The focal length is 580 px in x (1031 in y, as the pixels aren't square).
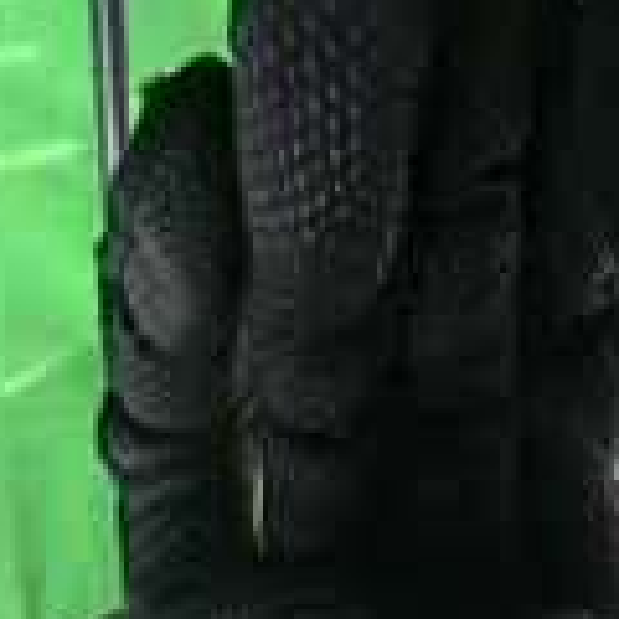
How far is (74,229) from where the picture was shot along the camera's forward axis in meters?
1.198

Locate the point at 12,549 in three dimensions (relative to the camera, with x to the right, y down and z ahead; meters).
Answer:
(-0.600, 0.272, 1.298)

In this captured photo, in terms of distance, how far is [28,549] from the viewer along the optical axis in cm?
131.7

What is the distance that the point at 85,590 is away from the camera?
1.411m

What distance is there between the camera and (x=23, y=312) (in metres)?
1.183

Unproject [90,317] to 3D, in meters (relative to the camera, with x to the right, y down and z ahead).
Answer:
(-0.441, 0.005, 1.257)

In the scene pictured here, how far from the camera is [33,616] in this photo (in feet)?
4.472

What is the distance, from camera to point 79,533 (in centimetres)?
136.8

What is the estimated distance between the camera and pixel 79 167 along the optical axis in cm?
117.2

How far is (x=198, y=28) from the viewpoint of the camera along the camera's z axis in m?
1.219

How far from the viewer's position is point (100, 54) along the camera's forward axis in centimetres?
35.5
